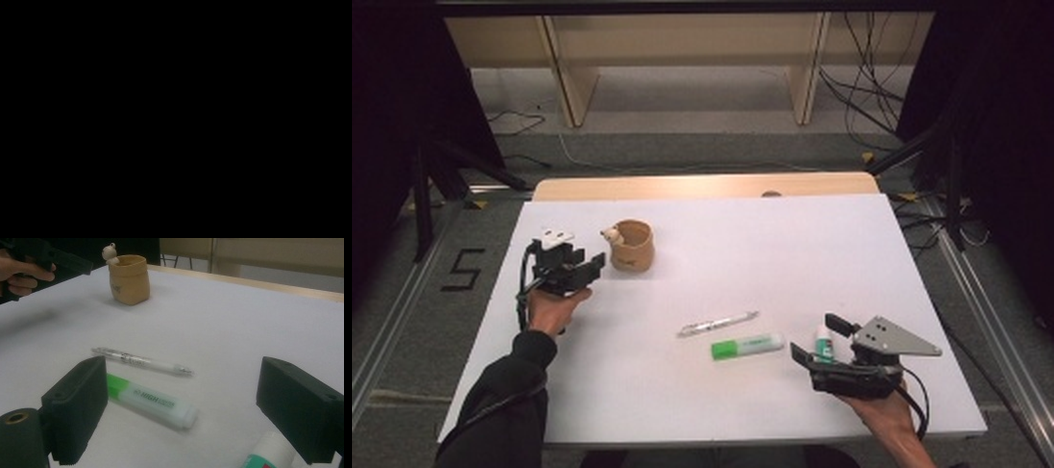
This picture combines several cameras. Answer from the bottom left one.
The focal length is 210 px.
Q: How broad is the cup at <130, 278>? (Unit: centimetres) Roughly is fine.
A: 7
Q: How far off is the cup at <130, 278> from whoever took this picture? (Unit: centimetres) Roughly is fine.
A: 38
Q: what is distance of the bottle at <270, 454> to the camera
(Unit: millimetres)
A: 145
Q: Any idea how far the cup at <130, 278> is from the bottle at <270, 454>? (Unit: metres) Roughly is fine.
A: 0.34
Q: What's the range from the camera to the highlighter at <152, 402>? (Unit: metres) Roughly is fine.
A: 0.21
